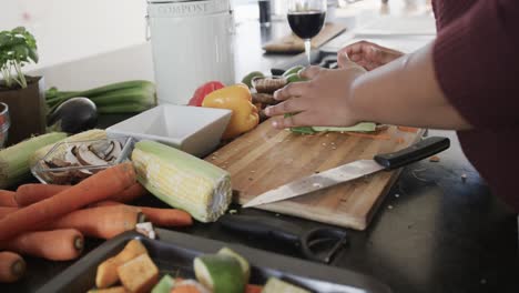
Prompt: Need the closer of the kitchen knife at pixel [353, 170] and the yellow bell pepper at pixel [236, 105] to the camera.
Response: the kitchen knife

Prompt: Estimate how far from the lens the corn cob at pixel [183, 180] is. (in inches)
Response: 42.1 in

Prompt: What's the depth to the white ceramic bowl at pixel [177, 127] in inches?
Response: 52.2 in

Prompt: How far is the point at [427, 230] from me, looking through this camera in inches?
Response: 40.5 in

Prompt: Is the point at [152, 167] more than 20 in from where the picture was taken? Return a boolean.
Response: true

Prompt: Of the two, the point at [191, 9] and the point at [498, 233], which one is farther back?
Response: the point at [191, 9]

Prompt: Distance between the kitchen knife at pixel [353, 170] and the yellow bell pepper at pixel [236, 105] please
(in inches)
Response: 11.2 in

